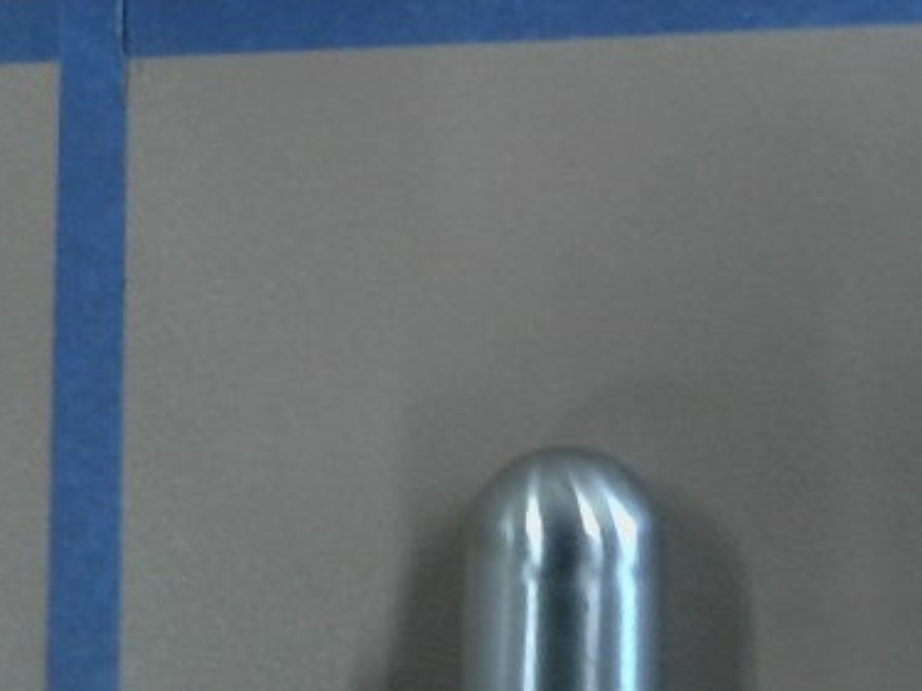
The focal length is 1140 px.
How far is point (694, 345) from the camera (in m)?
0.153
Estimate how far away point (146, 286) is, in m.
0.158
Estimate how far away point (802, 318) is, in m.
0.153
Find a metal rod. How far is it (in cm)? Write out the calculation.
Location: (566, 544)
Opposite edges: (468, 608), (657, 608)
Size in the image = 657 - 468 = 189 px
Physical size: about 2.3 cm
Depth = focal length * physical size / size in the image = 1140 * 2.3 / 189 = 13.9 cm
